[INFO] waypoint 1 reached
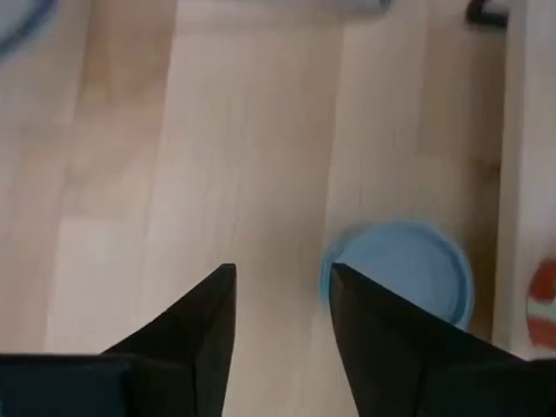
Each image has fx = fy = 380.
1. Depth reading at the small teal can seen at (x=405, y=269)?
18 centimeters.
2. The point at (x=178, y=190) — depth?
20 centimeters.
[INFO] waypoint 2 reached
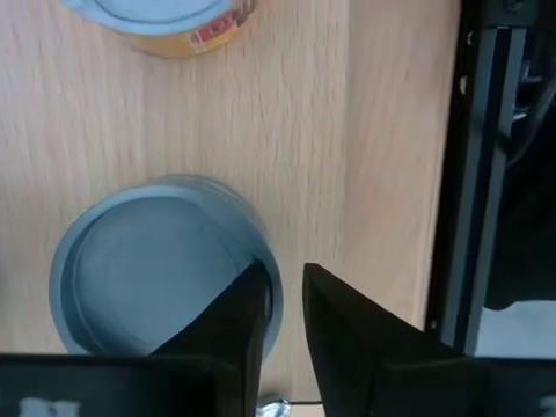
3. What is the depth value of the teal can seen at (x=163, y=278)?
12 centimeters.
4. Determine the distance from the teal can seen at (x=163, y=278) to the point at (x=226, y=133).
5 centimeters.
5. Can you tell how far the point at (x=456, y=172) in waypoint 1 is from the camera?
21 centimeters.
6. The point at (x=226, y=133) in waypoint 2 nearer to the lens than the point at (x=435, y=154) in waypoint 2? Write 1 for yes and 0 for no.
1
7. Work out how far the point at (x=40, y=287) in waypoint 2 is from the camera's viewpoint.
13 centimeters.
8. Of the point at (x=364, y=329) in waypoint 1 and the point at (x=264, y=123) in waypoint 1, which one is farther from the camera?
The point at (x=264, y=123) in waypoint 1.
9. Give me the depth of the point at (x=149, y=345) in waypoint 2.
12 centimeters.
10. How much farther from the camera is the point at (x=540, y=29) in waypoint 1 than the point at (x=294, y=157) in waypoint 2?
4 centimeters.
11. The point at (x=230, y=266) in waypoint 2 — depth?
12 centimeters.
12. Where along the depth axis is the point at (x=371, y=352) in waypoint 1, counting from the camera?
8 centimeters.
